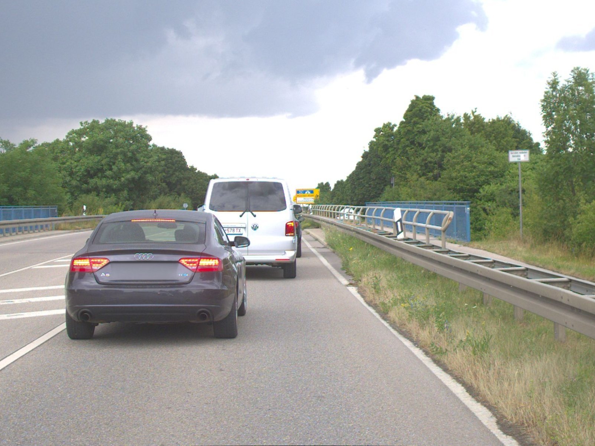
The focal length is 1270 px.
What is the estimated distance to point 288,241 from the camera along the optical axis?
23.9 m

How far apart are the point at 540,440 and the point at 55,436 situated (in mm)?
3068

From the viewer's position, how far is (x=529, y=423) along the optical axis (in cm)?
832

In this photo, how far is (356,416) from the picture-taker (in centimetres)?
901

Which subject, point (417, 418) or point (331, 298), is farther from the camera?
point (331, 298)

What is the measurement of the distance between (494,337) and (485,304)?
3695 mm

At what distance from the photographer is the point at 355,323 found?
1555 centimetres

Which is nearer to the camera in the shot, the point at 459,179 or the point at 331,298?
the point at 331,298

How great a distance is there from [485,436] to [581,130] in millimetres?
25620

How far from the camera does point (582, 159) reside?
32463mm

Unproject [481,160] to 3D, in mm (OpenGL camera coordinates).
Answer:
(10200, 3475, -70869)

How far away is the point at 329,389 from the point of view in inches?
403

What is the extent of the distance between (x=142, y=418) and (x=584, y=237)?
2150 cm

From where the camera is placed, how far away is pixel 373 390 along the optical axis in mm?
10133

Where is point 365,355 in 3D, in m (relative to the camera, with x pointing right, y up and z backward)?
(0.65, -1.27, -12.27)

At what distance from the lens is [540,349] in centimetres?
1096

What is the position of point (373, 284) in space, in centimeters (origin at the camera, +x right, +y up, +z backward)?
(130, -103, -2175)

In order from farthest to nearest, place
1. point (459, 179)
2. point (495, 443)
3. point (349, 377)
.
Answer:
point (459, 179), point (349, 377), point (495, 443)

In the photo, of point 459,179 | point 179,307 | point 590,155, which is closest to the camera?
point 179,307

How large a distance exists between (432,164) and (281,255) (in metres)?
49.7

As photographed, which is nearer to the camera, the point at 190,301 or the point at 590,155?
the point at 190,301

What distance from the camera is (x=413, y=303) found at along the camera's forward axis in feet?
53.8

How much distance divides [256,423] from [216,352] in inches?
159
